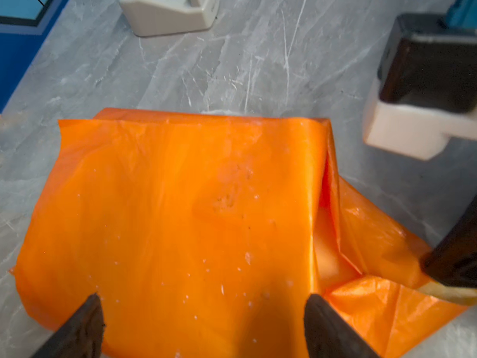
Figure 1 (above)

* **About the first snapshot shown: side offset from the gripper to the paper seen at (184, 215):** 1.2 cm left
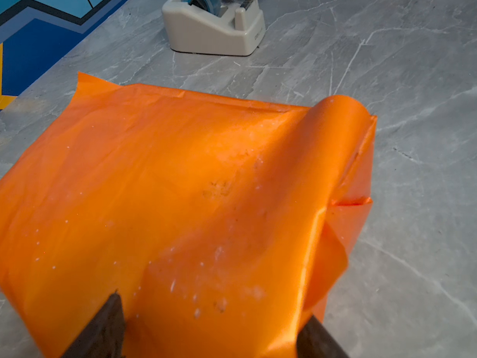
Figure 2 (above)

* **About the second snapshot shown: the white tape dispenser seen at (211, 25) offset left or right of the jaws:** 0.6 cm right
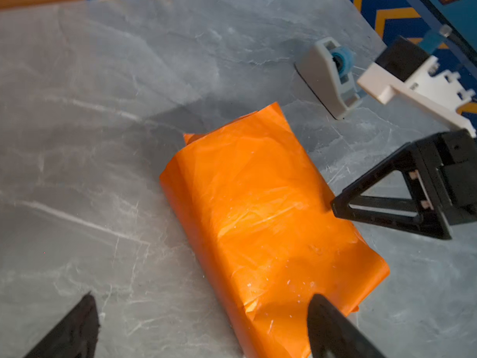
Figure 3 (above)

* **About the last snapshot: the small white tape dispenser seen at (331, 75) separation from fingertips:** 40.3 cm
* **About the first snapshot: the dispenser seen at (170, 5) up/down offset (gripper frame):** 10.3 cm up
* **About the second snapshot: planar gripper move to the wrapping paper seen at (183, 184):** 1.0 cm left, 2.7 cm up
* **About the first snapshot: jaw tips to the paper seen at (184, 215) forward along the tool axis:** 5.4 cm
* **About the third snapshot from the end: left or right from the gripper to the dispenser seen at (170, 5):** left
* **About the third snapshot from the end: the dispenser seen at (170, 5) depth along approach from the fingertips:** 28.9 cm
